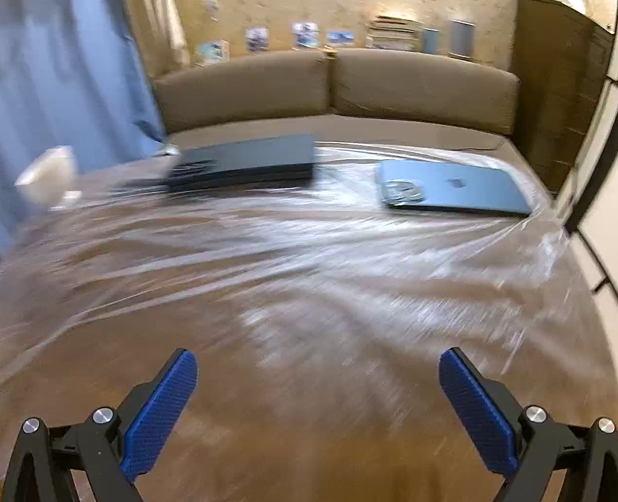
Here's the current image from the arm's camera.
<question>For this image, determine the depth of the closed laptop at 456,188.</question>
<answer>about 23.3cm</answer>
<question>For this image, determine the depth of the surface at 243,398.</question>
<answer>about 14.0cm</answer>
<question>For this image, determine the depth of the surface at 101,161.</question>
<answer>about 103.3cm</answer>
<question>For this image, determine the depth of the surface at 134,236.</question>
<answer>about 23.6cm</answer>
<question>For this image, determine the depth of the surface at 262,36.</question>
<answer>about 129.5cm</answer>
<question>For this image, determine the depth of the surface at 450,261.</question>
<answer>about 18.6cm</answer>
